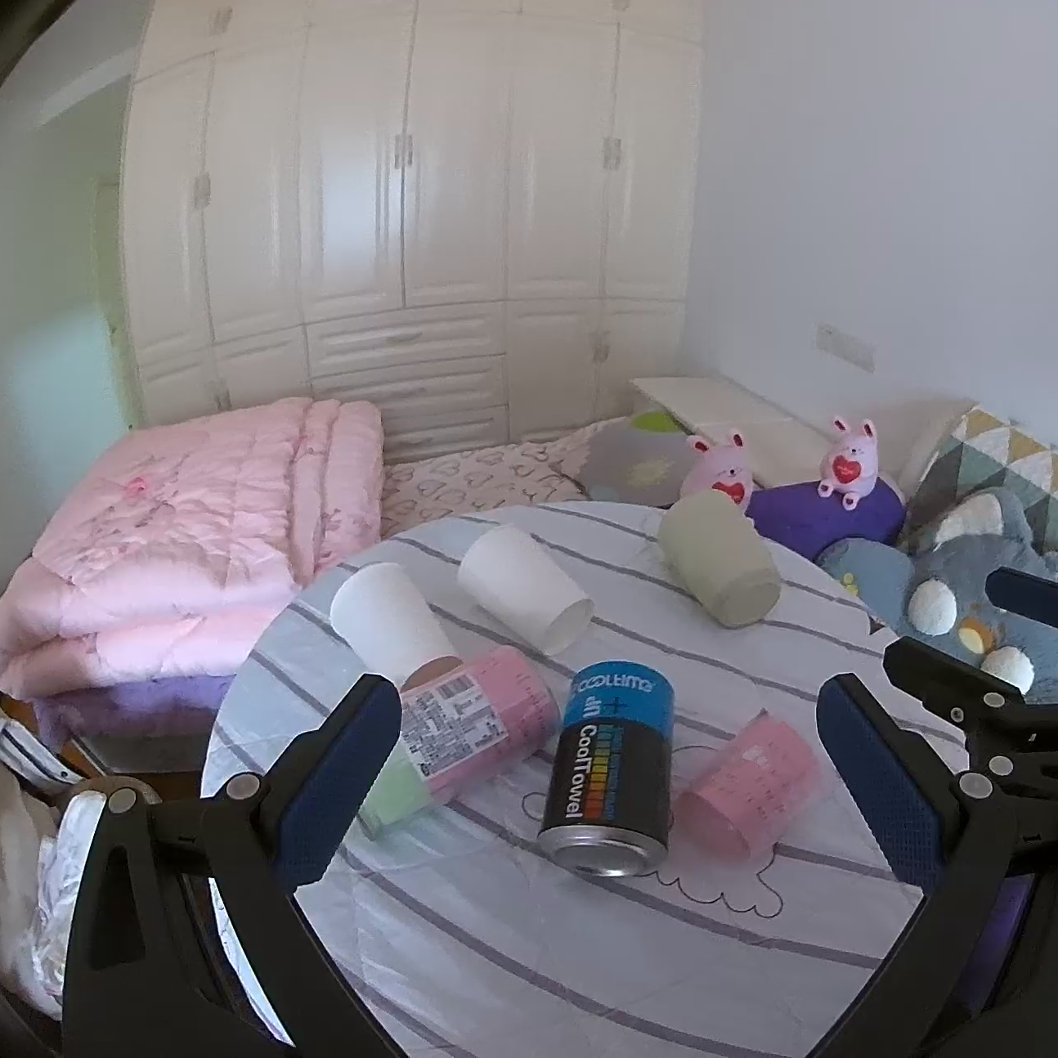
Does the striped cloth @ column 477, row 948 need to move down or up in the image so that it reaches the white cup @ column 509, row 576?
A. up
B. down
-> A.
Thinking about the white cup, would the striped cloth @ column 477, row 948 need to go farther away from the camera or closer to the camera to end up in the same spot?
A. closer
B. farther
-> B.
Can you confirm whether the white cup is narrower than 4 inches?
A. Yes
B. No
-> A.
